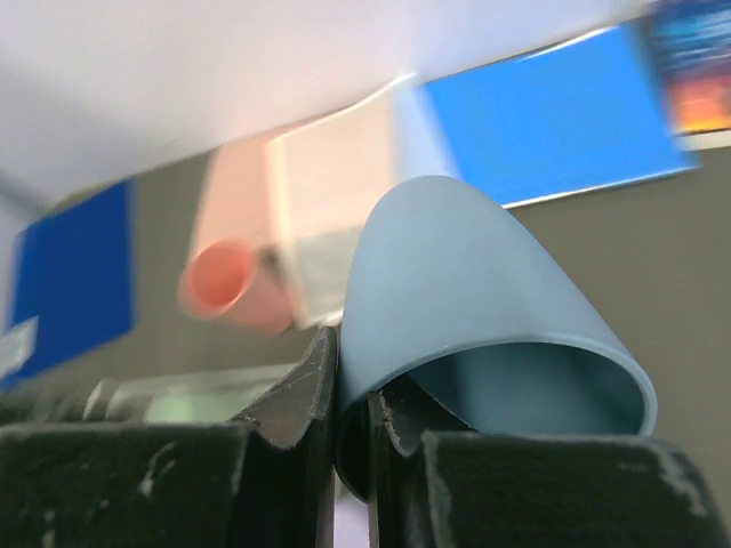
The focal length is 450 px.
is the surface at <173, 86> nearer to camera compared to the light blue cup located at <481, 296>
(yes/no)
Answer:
no
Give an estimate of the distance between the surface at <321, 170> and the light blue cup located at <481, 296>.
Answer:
0.546 m
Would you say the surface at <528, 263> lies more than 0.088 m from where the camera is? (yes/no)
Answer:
yes
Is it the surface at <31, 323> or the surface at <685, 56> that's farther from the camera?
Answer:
the surface at <31, 323>
